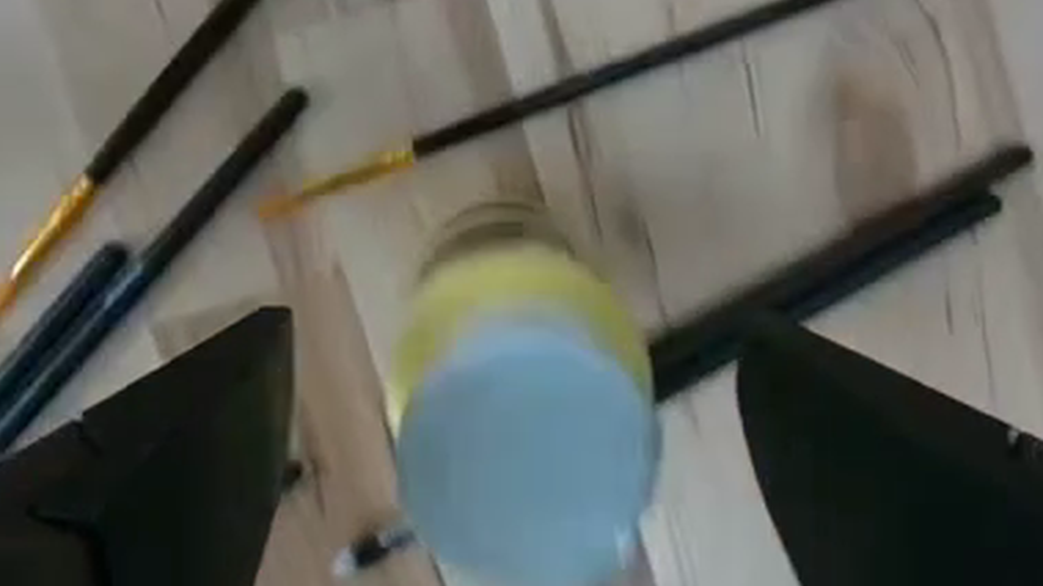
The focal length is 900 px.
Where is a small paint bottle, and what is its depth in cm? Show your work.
Pixel: (524, 381)
Endpoints: (392, 416), (651, 380)
Size in the image = √((651 − 392)² + (416 − 380)²) = 261 px
Physical size ≈ 2.6 cm
Depth = focal length × physical size ÷ size in the image = 900 × 2.6 ÷ 261 = 9.0 cm
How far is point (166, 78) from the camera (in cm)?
18.2
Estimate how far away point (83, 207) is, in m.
0.188
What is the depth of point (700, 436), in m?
0.189
